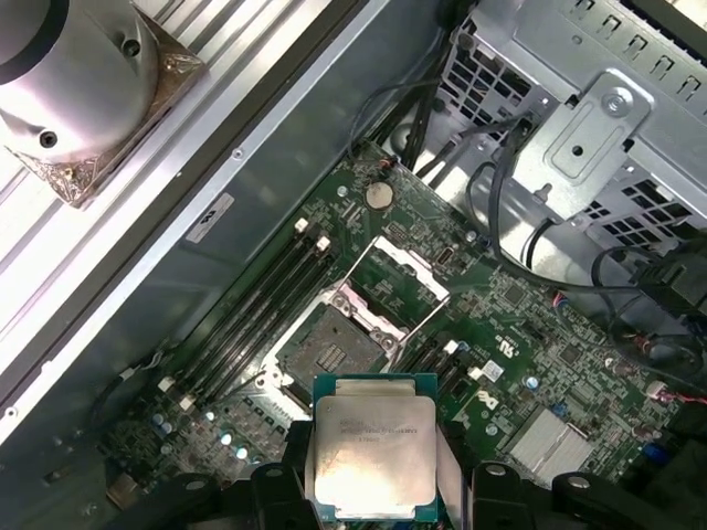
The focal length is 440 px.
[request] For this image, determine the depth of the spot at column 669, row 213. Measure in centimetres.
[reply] Approximately 26.1 cm.
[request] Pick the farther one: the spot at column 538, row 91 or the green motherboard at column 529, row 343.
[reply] The green motherboard at column 529, row 343.
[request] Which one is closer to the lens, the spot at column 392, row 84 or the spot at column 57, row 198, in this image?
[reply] The spot at column 392, row 84.
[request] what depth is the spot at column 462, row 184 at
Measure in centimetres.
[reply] Approximately 34.1 cm.
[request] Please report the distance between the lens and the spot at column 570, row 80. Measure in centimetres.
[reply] Approximately 24.9 cm.
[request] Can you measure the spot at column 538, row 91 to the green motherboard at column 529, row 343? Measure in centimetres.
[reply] Approximately 17.2 cm.
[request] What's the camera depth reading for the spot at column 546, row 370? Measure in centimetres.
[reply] Approximately 31.6 cm.
